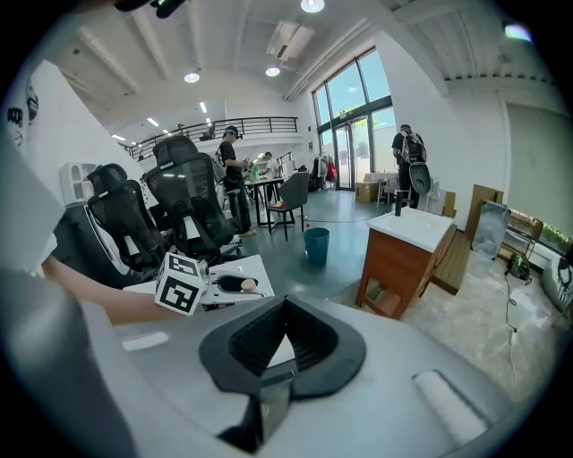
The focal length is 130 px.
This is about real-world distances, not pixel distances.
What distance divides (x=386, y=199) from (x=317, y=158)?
10.221ft

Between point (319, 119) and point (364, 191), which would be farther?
point (319, 119)

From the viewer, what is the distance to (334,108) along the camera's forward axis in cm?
381.5

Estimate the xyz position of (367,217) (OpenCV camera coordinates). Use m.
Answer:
(1.446, -0.206, 2.221)

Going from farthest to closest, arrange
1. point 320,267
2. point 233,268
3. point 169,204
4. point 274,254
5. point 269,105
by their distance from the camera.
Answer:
point 269,105, point 274,254, point 320,267, point 169,204, point 233,268

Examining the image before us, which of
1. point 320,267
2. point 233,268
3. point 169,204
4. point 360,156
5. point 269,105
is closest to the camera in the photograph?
point 233,268

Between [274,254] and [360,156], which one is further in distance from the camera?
[360,156]

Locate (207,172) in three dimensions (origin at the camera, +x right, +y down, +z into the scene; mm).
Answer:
(-497, -356, 735)

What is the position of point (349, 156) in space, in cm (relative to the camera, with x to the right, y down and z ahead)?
(216.4, -250.9, 411.9)

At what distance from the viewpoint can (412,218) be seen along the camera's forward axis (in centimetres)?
72.2

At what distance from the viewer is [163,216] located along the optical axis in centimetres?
103.5

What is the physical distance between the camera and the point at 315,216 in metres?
2.585

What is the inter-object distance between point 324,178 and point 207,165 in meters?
4.900

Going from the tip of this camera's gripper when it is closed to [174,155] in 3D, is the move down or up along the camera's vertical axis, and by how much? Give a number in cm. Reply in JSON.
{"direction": "up", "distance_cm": 50.8}

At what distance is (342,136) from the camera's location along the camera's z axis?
13.442ft

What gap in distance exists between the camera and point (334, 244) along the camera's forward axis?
158.7 cm

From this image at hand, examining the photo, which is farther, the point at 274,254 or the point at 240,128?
the point at 240,128

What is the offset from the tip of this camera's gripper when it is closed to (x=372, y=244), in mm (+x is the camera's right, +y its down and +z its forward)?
(547, 45, 670)

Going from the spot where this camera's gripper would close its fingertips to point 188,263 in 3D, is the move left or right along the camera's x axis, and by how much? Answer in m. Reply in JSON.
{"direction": "left", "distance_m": 0.171}

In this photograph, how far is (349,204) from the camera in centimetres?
311.4

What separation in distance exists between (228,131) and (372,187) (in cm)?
326.6

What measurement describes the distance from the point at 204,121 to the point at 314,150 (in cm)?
496.8

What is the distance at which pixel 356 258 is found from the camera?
1295 mm

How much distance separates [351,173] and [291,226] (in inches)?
141.98

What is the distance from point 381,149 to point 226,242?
438.6 centimetres

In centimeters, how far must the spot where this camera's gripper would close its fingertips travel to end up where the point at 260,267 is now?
41.7

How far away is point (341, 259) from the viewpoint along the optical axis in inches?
51.45
